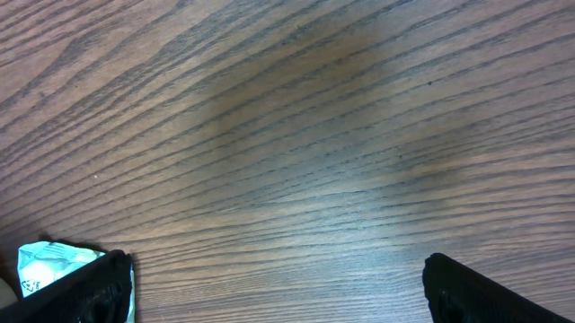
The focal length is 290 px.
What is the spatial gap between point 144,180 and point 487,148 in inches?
7.76

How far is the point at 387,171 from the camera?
16.1 centimetres

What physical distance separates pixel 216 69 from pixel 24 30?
0.342 feet

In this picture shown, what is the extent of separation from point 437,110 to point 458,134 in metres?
0.018

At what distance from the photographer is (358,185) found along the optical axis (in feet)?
0.547

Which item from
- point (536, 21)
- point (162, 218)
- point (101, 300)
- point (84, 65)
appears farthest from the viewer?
point (162, 218)

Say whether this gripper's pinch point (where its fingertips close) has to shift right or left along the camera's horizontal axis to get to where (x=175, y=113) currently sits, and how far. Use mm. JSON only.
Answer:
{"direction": "left", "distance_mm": 61}

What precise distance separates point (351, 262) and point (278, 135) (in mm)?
99

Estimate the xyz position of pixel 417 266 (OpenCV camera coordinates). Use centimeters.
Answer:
(8.5, 6.8, 18.6)

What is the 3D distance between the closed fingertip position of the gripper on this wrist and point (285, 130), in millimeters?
81

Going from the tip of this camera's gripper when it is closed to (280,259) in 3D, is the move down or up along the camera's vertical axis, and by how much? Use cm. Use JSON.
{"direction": "down", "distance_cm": 3.2}

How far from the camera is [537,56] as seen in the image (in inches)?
5.09

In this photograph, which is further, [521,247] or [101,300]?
[521,247]

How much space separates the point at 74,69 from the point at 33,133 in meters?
0.056

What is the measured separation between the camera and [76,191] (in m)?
0.194

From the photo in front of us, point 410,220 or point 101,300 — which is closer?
point 101,300

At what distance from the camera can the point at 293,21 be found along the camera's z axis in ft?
0.445

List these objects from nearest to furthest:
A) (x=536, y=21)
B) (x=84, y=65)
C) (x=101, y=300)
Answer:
1. (x=101, y=300)
2. (x=536, y=21)
3. (x=84, y=65)

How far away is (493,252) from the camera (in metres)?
0.175

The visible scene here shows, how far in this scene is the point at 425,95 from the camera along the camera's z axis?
14.2 centimetres

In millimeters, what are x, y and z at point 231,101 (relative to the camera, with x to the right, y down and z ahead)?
(-29, -31, 155)

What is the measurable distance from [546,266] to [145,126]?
9.94 inches

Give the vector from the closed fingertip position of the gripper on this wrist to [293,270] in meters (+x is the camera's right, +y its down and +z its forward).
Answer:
(0.006, 0.041, 0.105)

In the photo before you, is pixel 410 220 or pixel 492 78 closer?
pixel 492 78

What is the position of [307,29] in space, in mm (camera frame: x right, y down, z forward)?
(11, -62, 136)

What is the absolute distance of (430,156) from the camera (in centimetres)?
15.5

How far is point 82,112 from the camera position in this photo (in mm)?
168
